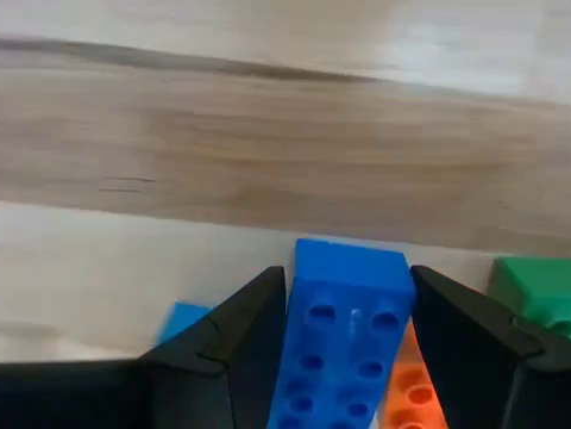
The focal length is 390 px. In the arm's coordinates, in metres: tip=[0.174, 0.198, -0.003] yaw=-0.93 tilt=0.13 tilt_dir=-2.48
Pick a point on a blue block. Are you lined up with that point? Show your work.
Blue block: at (351, 297)
Going straight down, the gripper lands at: (353, 280)
Gap right in the picture: about -0.002 m
Gap up in the picture: about 0.008 m, ignoring height (the point only appears below the landing spot because of the viewpoint)
Picture right, in the arm's axes = (cos(yaw), sin(yaw)) = (cos(-0.93), sin(-0.93)) = (0.598, -0.802)
Picture up, in the arm's axes = (-sin(yaw), cos(yaw)) = (0.802, 0.598)
Move = gap right * picture right + gap up * picture up = -0.002 * (0.598, -0.802) + 0.008 * (0.802, 0.598) = (0.005, 0.006) m
Goal = tip + move = (0.174, 0.198) + (0.005, 0.006) = (0.179, 0.204) m
Length of the move = sqrt(0.005^2 + 0.006^2) = 0.008 m
Lined up (within 0.02 m)? 0.008 < 0.02, so yes
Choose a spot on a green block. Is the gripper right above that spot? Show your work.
Green block: at (568, 293)
Going straight down, the gripper lands at: (353, 280)
Gap right in the picture: about 0.055 m
Gap up in the picture: about 0.003 m
Picture right, in the arm's axes = (cos(yaw), sin(yaw)) = (cos(-0.93), sin(-0.93)) = (0.598, -0.802)
Picture up, in the arm's axes = (-sin(yaw), cos(yaw)) = (0.802, 0.598)
Move = gap right * picture right + gap up * picture up = 0.055 * (0.598, -0.802) + 0.003 * (0.802, 0.598) = (0.035, -0.042) m
Goal = tip + move = (0.174, 0.198) + (0.035, -0.042) = (0.209, 0.156) m
Length of the move = sqrt(0.035^2 + (-0.042)^2) = 0.055 m
Lined up (within 0.02 m)? 0.055 >= 0.02, so no
